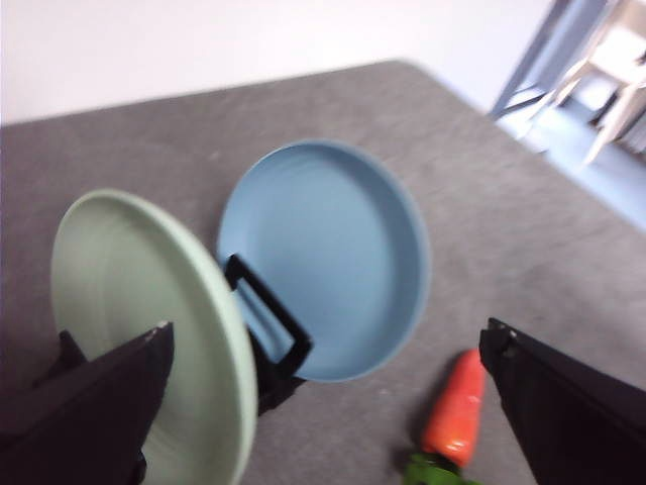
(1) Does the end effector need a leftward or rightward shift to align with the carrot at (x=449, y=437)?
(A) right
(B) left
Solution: A
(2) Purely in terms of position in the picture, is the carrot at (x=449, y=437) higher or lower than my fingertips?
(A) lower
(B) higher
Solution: A
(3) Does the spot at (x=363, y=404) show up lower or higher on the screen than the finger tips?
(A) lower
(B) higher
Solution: A
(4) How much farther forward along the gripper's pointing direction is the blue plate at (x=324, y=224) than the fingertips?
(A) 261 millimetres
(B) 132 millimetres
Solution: A
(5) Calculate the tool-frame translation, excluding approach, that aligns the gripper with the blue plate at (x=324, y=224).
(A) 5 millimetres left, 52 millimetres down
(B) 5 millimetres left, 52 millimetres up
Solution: A
